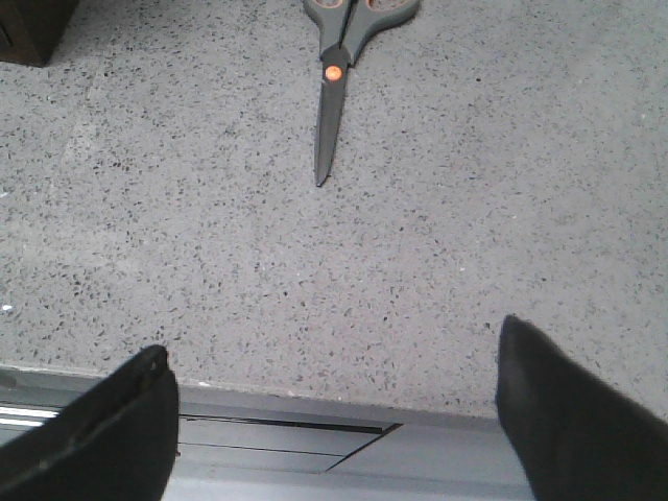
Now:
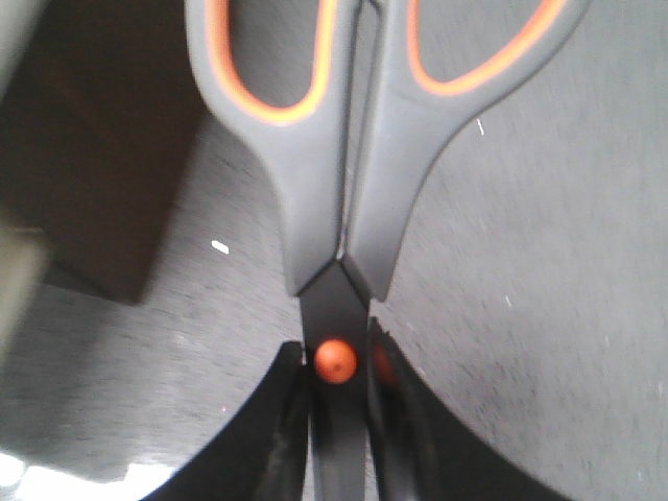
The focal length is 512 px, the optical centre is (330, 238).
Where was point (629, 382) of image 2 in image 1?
[611, 115]
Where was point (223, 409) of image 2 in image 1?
[159, 160]
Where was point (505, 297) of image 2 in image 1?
[467, 51]
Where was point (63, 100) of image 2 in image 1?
out of view
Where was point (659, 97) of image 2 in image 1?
out of view
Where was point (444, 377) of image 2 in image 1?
[414, 121]
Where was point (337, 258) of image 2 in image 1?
moved
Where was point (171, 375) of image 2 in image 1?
[89, 129]
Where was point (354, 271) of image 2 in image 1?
moved
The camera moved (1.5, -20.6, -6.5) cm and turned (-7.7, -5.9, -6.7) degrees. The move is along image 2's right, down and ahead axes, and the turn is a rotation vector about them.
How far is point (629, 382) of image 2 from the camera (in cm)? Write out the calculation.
In image 1: (611, 115)
Lens distortion: small
Corrected for the turn = (611, 115) rotated by (7.7, 5.9, 6.7) degrees = (716, 69)
Parallax in y = 69 - 382 = -313 px
Pixels from centre = 69 - 238 = -169 px
Depth = (focal length × move down - pixels from centre × move ahead) / parallax = (512 × (-20.6) - (-169) × (-6.5)) / (-313) = (-10547.2 - 1098.5) / (-313) = -11645.7 / (-313) = 37.2 cm
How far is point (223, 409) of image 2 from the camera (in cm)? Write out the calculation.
In image 1: (159, 160)
Lens distortion: small
Corrected for the turn = (159, 160) rotated by (7.7, 5.9, 6.7) degrees = (226, 74)
Parallax in y = 74 - 409 = -335 px
Pixels from centre = 74 - 238 = -164 px
Depth = (focal length × move down - pixels from centre × move ahead) / parallax = (512 × (-20.6) - (-164) × (-6.5)) / (-335) = (-10547.2 - 1066) / (-335) = -11613.2 / (-335) = 34.7 cm
